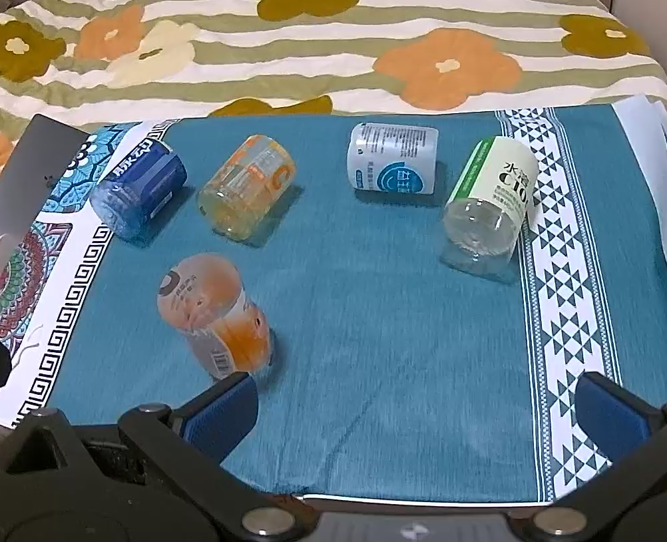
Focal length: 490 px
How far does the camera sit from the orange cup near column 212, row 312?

approx. 30.0 centimeters

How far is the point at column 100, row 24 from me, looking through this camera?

approx. 122.2 centimeters

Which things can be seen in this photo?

There are several bottles and containers lying or standing on a blue patterned cloth, a floral striped fabric behind them, part of a grey object at the left, and a black gripper in front.

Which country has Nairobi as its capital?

Kenya

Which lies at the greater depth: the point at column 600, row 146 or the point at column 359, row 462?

the point at column 600, row 146

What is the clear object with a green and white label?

It is a clear plastic bottle or container with a label wrapped around it.

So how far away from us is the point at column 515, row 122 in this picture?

approx. 49.3 centimeters

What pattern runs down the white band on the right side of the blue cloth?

It has a geometric pattern made of dark blue triangles.

